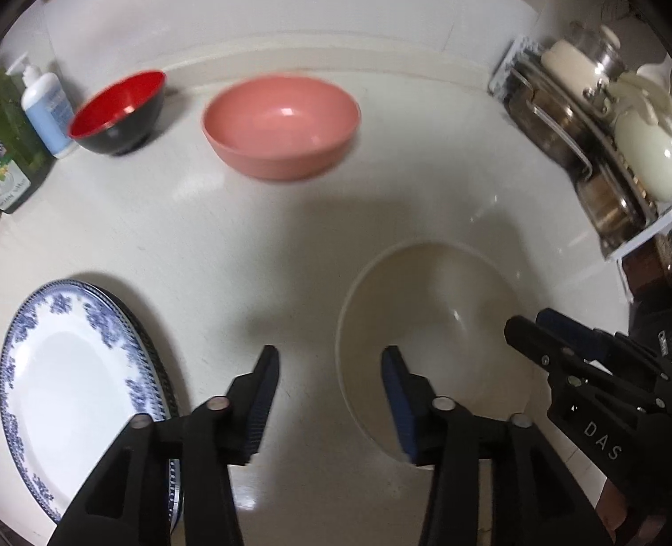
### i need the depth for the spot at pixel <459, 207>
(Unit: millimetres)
231

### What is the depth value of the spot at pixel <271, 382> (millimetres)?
96

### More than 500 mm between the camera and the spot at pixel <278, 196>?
Nope.

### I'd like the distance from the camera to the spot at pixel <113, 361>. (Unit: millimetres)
117

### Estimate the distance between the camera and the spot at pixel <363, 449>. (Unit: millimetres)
142

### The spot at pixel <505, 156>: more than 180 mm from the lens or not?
Yep.

